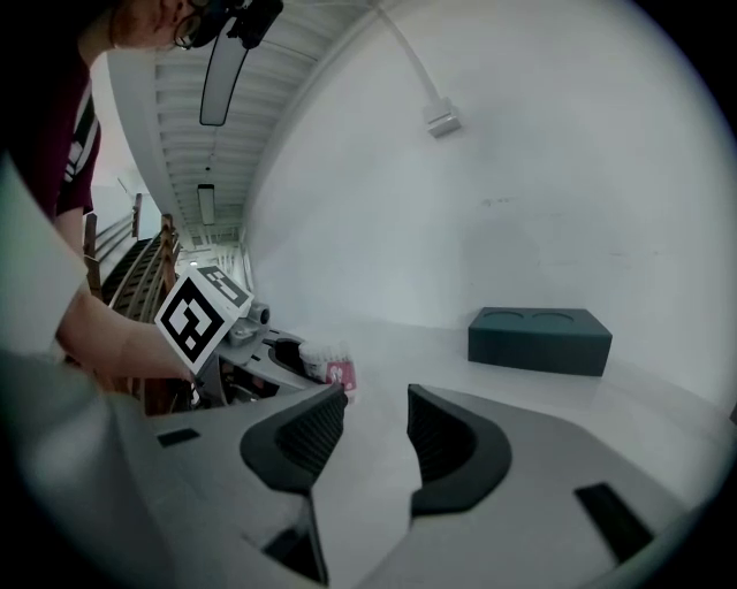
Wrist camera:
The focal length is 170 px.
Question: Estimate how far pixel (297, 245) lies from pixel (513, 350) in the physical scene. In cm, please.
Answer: Somewhere around 115.8 centimetres.

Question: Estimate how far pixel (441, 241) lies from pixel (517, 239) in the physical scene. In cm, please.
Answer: Somewhere around 18.6 centimetres.

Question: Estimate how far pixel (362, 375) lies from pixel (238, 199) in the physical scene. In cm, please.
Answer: Somewhere around 347.3 centimetres.

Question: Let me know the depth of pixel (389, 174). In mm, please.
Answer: Roughly 491 millimetres from the viewpoint.

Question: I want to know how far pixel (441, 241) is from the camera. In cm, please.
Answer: About 43.1 centimetres from the camera.

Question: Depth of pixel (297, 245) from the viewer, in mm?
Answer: 1047 millimetres or so.

